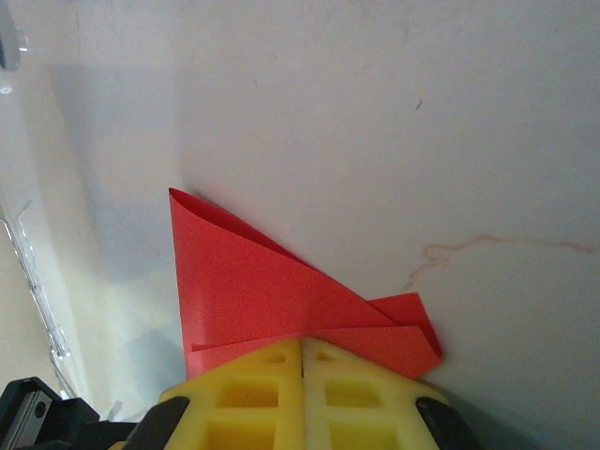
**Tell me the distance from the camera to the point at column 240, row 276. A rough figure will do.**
10 cm.

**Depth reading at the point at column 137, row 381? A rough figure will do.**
24 cm.

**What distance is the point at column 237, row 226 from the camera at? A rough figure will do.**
10 cm.

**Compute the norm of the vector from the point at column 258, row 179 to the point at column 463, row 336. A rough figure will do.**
6 cm.

